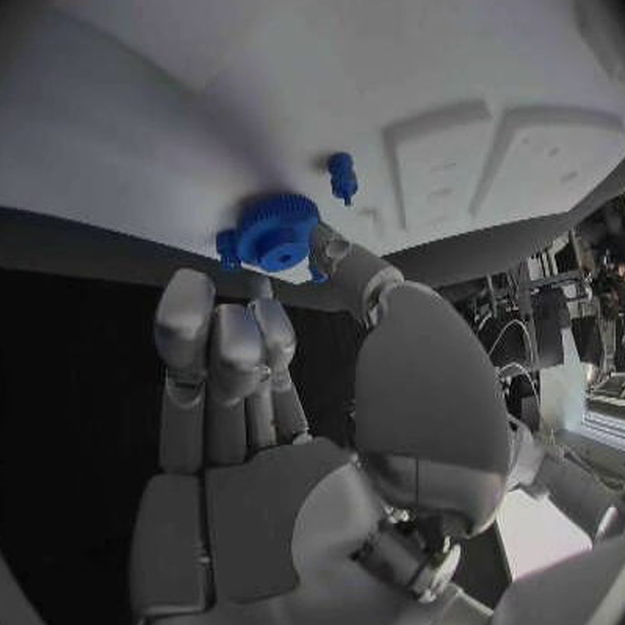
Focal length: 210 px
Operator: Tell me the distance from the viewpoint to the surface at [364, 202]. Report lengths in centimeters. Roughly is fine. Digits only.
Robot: 14
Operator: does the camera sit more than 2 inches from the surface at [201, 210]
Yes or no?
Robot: Yes.
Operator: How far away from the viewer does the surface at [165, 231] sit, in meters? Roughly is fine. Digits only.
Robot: 0.12
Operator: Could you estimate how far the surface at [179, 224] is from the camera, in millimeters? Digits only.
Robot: 124
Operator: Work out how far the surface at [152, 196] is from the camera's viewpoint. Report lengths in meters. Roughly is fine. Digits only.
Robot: 0.09
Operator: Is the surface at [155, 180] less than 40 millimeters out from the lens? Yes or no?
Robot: No.
